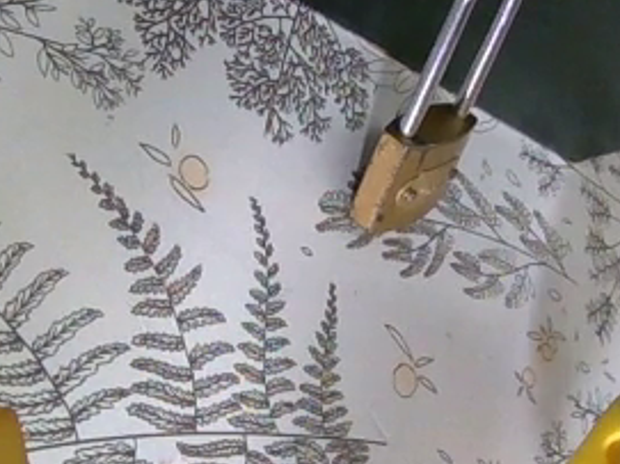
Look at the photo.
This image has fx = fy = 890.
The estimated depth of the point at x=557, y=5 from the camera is 206 mm.
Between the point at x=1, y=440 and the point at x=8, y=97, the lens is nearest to the point at x=1, y=440.
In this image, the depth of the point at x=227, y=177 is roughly 189 mm.
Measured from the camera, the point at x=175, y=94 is 183 mm away.
